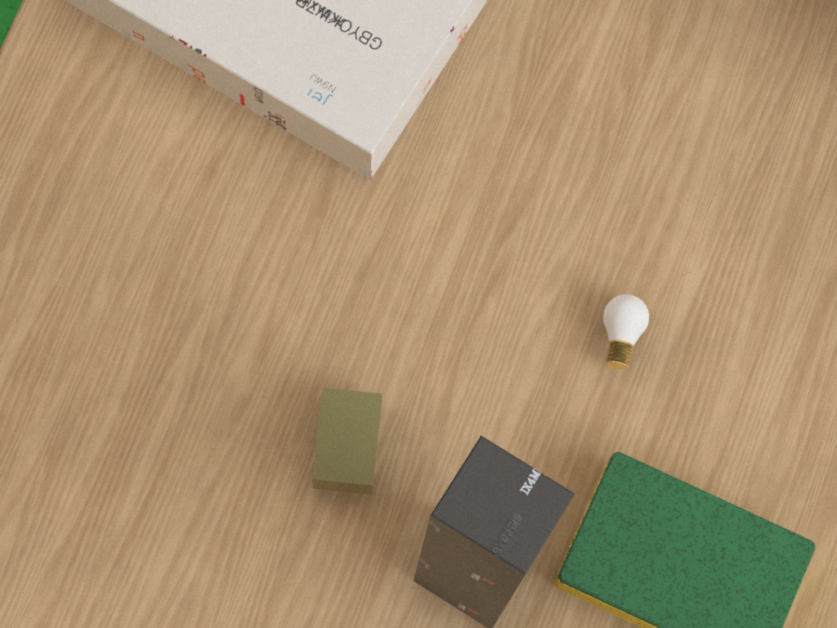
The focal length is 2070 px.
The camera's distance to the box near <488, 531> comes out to 0.833 m.
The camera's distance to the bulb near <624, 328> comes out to 1.032 m.
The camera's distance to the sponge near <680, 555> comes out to 0.995 m.
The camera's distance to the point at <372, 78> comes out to 1.040 m.
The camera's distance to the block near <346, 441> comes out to 1.006 m.
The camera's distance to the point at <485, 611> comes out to 0.968 m.
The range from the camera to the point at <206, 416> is 1.032 m.
